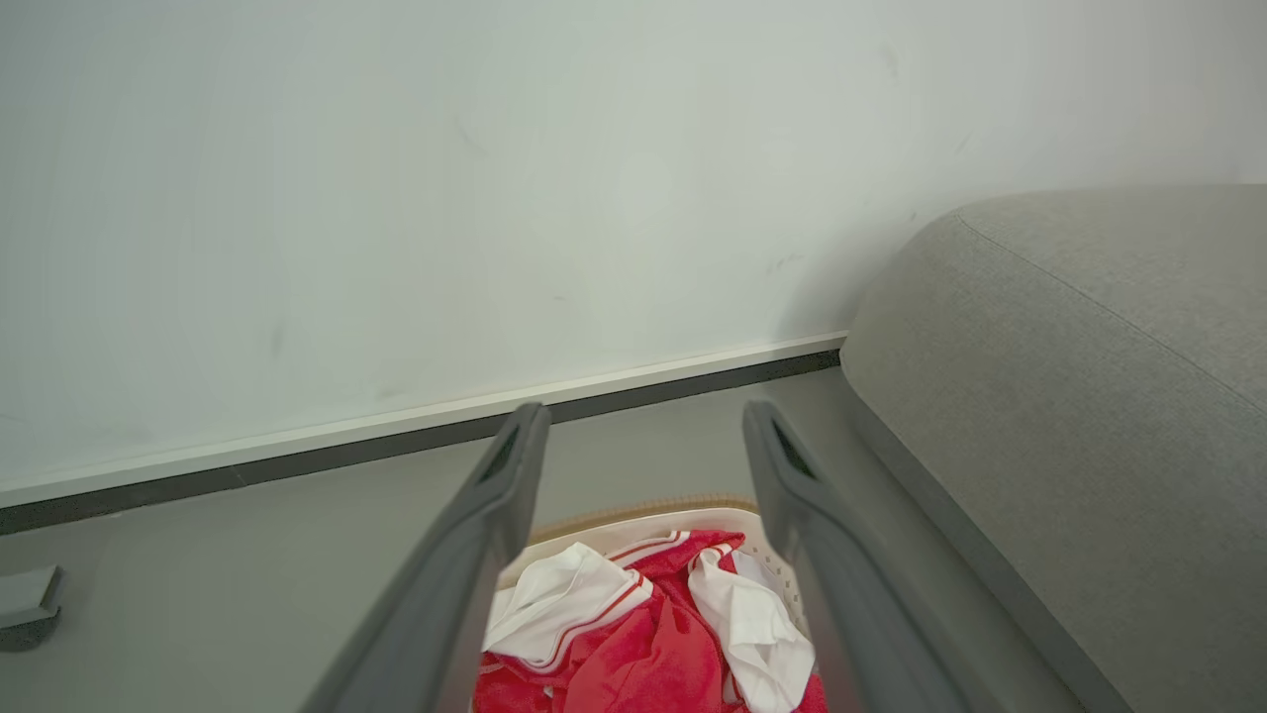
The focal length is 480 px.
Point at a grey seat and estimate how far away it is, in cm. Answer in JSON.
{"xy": [1053, 355], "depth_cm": 38.6}
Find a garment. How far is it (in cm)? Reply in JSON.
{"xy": [605, 642], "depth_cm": 33.6}
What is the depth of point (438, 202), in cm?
43.5
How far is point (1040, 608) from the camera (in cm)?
43.7
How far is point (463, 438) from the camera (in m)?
0.629
